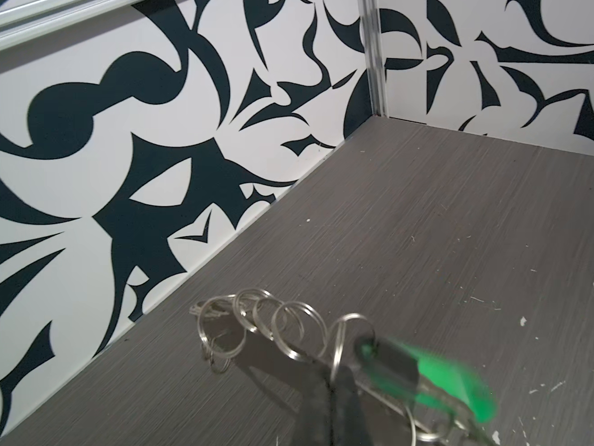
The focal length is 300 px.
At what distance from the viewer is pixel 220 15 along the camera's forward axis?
1.728ft

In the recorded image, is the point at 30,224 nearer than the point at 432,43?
Yes

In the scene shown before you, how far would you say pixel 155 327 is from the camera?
54.6cm

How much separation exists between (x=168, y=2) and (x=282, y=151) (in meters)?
0.327

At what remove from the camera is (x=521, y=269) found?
1.334ft

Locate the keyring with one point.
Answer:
(259, 324)

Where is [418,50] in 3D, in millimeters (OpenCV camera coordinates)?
(302, -397, 703)

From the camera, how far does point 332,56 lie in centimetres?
71.9

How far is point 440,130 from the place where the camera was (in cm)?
69.7

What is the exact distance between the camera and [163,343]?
20.34 inches

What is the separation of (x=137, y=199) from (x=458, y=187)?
580mm

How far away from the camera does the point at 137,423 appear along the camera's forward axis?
439mm

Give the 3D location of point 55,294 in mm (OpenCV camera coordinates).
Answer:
(-367, 101, 508)

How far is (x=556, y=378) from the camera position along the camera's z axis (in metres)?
0.312

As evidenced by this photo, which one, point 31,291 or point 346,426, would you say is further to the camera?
point 31,291

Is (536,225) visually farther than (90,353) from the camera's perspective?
No

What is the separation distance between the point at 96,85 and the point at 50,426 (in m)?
0.461

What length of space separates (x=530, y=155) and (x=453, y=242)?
27.2 centimetres
